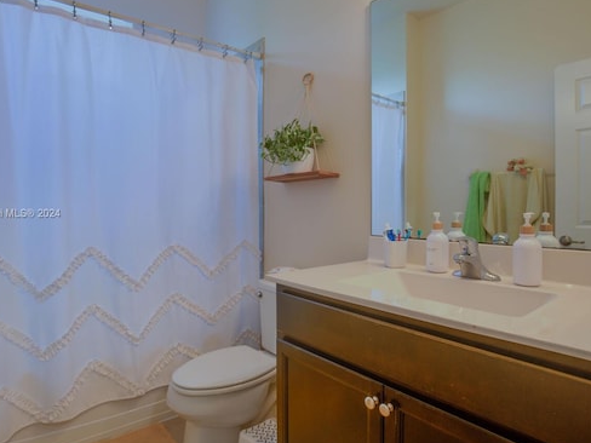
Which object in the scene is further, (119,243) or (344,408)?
(119,243)

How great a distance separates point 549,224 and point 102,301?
1799 millimetres

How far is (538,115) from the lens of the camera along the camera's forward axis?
1074 millimetres

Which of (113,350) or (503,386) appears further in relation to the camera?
(113,350)

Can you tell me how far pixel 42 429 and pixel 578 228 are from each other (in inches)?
87.5

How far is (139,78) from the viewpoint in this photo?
177cm

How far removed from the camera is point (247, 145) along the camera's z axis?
2129mm

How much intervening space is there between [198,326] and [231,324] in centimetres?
20

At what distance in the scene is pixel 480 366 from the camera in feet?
2.19

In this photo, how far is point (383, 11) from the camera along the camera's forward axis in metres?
1.44

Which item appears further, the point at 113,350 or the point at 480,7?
the point at 113,350

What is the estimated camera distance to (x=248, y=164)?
214 cm

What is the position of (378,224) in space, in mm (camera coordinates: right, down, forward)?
(341, 11, 1499)

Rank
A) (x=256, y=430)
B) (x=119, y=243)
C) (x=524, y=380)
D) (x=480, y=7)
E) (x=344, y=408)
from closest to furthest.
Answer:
1. (x=524, y=380)
2. (x=344, y=408)
3. (x=480, y=7)
4. (x=256, y=430)
5. (x=119, y=243)

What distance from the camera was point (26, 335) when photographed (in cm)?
154

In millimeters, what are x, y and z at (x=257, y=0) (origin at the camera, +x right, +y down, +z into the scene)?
(-229, -1323, 2146)

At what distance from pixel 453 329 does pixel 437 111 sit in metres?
0.88

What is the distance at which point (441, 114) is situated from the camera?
1.31 meters

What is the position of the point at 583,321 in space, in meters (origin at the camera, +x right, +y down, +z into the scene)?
(0.55, 0.19, 0.70)

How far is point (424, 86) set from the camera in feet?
4.42

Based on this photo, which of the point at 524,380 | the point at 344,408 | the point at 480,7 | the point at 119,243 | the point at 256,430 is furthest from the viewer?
the point at 119,243

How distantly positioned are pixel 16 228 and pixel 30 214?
0.07m

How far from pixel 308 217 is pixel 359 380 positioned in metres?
1.07
